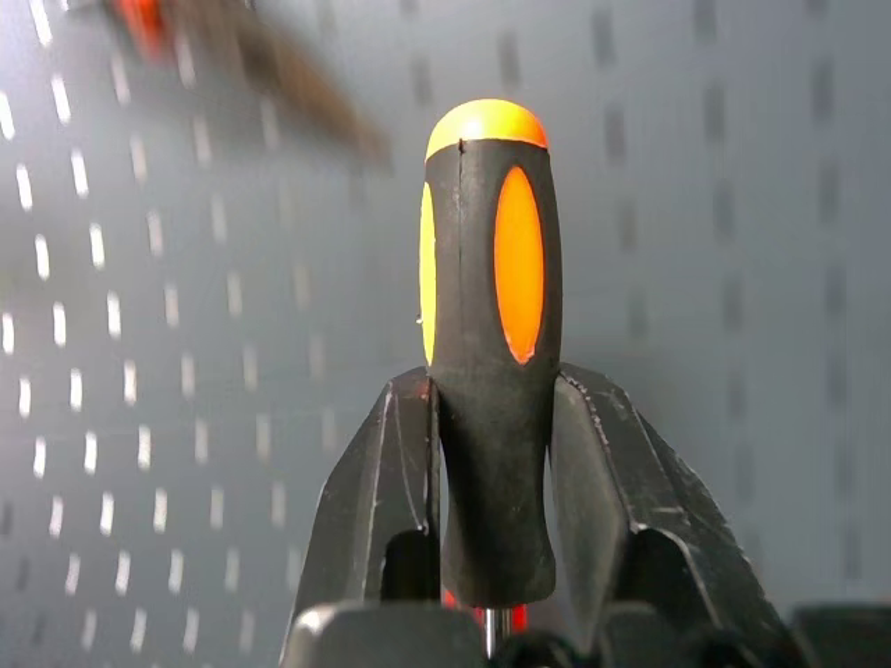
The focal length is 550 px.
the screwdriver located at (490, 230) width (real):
2.1 centimetres
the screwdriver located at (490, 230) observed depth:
8.4 centimetres
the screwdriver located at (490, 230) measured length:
8.7 centimetres
